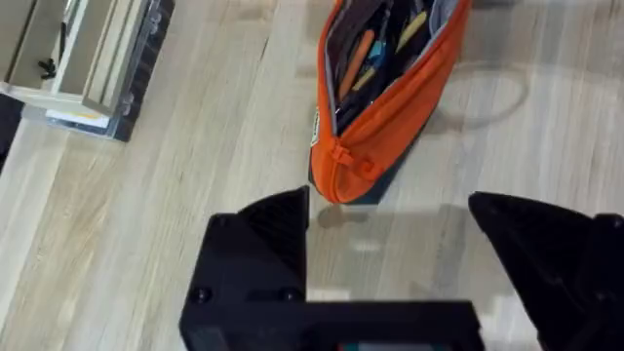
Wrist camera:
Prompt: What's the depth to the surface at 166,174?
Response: 0.411 metres

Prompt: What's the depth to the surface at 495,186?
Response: 0.331 metres

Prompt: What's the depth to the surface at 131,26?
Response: 0.406 metres

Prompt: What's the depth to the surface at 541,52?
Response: 0.346 metres

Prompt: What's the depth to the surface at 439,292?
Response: 0.324 metres

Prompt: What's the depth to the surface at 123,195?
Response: 0.419 metres

